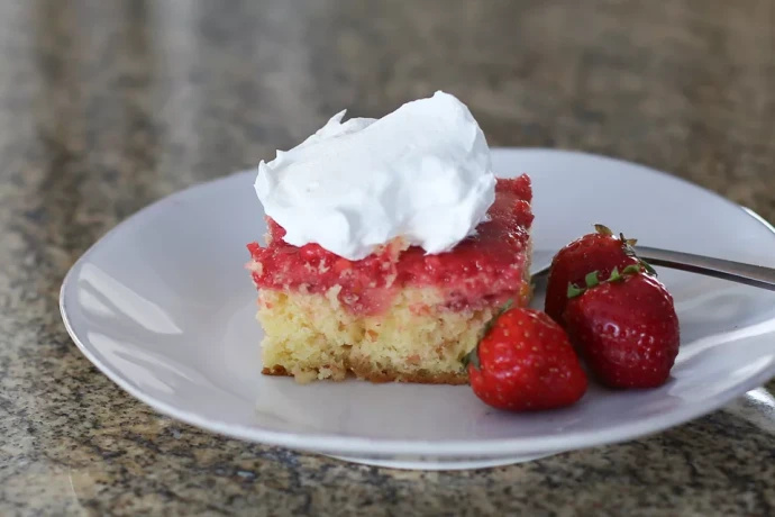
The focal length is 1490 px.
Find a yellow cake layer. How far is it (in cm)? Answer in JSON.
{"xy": [370, 337], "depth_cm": 40.9}
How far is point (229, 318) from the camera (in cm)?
43.8
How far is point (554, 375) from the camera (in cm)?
36.6
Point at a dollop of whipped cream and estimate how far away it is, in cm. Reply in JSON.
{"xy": [383, 181], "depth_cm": 39.4}
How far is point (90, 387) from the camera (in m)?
0.420
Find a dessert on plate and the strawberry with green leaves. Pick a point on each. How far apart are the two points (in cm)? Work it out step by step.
Dessert on plate: at (388, 247), depth ≈ 39.6 cm
Strawberry with green leaves: at (623, 327), depth ≈ 37.9 cm
Difference in the image plane ≈ 6.3 cm
Depth difference = 39.6 − 37.9 = 1.7 cm
Distance = √(difference in the image plane² + depth difference²) = √(6.3² + 1.7²) = 6.5 cm
